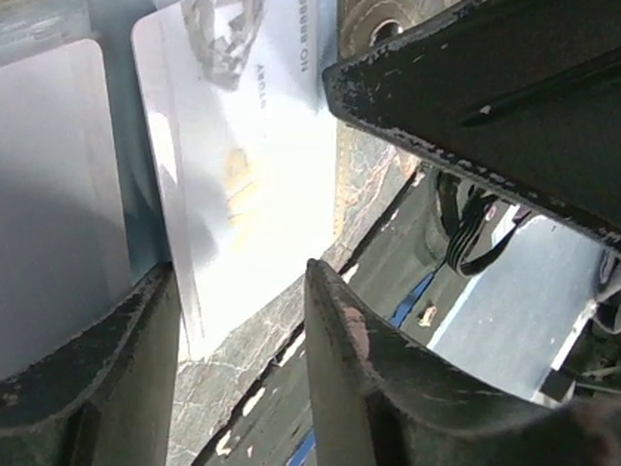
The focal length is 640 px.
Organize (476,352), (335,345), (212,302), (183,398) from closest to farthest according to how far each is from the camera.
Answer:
(335,345) → (212,302) → (183,398) → (476,352)

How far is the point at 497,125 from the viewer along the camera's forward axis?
0.131m

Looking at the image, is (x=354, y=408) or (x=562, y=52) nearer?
(x=354, y=408)

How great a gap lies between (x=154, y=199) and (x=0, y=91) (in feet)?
0.140

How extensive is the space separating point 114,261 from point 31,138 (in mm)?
35

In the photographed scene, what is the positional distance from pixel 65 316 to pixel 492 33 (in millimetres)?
101

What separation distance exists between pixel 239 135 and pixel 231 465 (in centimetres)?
13.5

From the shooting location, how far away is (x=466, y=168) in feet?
0.439

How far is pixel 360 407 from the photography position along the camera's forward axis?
73mm

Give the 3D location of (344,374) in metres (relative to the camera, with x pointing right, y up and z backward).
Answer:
(0.004, -0.018, -0.086)

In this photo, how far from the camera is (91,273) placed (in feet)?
0.393

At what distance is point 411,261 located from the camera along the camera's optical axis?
28.2 centimetres

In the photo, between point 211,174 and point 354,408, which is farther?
point 211,174

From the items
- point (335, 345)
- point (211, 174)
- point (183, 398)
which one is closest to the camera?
point (335, 345)

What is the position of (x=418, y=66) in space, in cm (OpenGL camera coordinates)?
(2.3, 3.6, -13.8)

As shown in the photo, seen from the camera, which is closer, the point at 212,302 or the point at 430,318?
the point at 212,302

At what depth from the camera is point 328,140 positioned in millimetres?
181

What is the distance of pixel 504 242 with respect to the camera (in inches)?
13.53

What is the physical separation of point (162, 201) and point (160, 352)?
1.48 inches

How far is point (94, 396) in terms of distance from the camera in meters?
0.072

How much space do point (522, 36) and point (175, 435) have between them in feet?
0.469

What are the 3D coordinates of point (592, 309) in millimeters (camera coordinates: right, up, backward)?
(311, -84, -753)

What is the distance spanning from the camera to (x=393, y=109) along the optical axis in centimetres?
14.1
